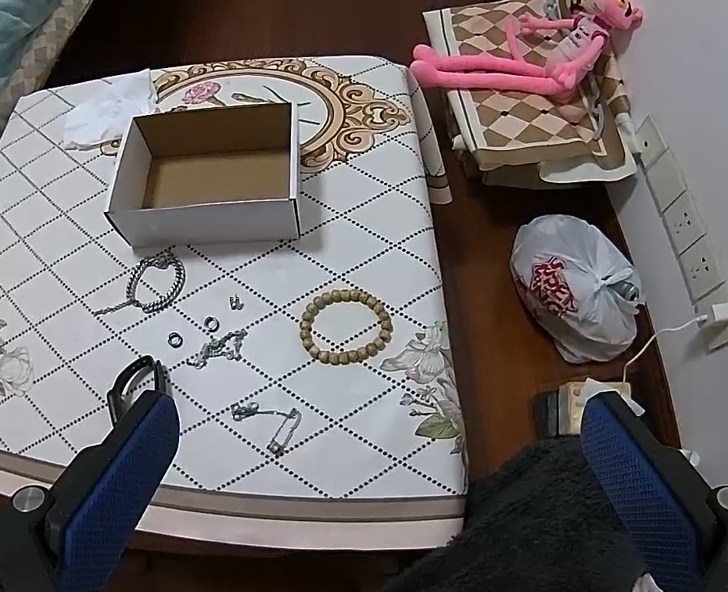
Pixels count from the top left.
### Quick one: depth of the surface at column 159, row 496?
Roughly 35.8 centimeters.

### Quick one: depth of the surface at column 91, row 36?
Roughly 119.7 centimeters.

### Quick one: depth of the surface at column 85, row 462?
Roughly 7.9 centimeters.

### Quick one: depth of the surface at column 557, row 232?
Roughly 84.3 centimeters.

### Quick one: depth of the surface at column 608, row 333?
Roughly 76.6 centimeters.

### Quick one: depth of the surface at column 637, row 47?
Roughly 71.1 centimeters.

